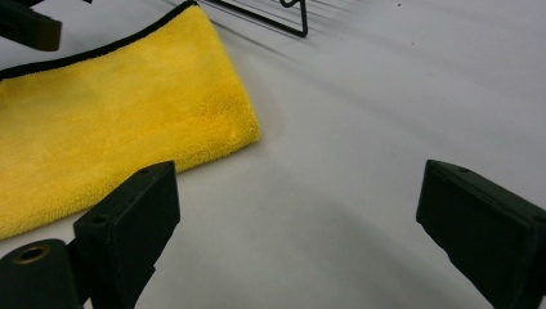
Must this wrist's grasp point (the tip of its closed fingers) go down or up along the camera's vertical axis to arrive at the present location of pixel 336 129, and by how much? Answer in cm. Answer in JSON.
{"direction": "up", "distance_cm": 2.2}

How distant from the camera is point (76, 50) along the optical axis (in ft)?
0.94

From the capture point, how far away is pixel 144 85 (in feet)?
0.68

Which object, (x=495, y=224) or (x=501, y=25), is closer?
(x=495, y=224)

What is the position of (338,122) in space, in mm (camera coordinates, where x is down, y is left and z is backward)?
(-20, -41, -176)

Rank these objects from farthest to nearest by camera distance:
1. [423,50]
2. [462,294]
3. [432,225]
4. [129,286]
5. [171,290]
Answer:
[423,50]
[171,290]
[462,294]
[432,225]
[129,286]

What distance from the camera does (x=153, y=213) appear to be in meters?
0.08

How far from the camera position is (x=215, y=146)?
17.0 cm

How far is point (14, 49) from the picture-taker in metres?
0.31

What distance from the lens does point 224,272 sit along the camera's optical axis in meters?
0.14

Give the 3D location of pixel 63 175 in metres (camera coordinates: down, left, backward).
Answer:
(0.013, 0.129, -0.172)

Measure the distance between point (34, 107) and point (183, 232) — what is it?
0.17m

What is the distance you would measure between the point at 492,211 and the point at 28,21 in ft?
0.84

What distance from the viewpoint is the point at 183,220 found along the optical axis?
156 millimetres

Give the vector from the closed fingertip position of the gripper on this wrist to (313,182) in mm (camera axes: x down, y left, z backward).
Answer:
(9, -14, -43)

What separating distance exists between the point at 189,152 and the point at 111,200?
9.9cm

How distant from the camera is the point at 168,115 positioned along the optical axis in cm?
18.6

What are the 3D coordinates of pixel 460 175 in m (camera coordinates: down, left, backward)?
(0.006, -0.053, -0.078)

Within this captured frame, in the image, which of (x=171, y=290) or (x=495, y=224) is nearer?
(x=495, y=224)

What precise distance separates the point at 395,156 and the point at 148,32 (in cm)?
22.2

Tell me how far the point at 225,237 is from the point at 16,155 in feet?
0.53

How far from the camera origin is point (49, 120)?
0.20 meters

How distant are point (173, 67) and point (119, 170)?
0.09m

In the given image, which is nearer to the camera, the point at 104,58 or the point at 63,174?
the point at 63,174

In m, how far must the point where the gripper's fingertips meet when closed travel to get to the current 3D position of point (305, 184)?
0.04

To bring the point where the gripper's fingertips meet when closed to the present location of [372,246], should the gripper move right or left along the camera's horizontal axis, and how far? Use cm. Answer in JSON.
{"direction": "right", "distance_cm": 3.9}

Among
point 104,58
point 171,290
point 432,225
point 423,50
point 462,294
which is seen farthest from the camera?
point 104,58
